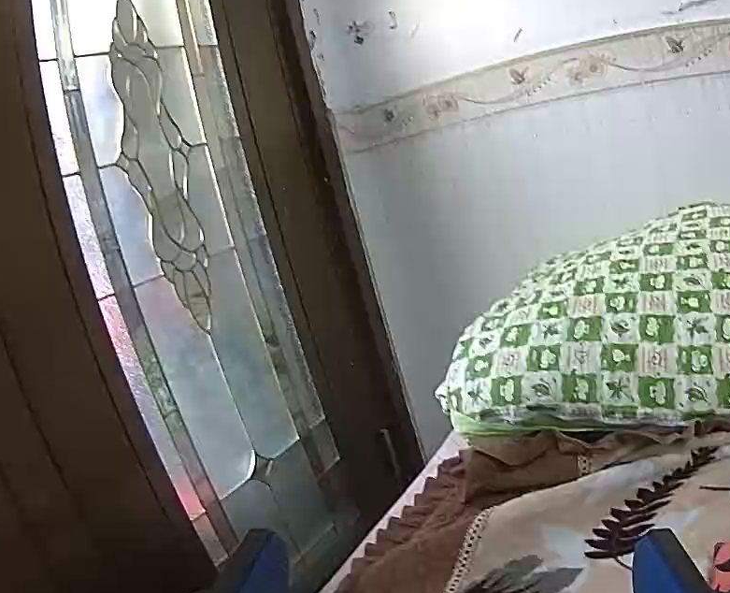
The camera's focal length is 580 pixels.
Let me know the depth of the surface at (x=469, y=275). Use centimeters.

120.8

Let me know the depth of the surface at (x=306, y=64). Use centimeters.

113.8

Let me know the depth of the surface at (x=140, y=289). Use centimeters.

85.9

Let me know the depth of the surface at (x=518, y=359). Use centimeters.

73.8

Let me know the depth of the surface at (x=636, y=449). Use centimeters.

59.8

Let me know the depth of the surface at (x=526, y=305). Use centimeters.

80.6

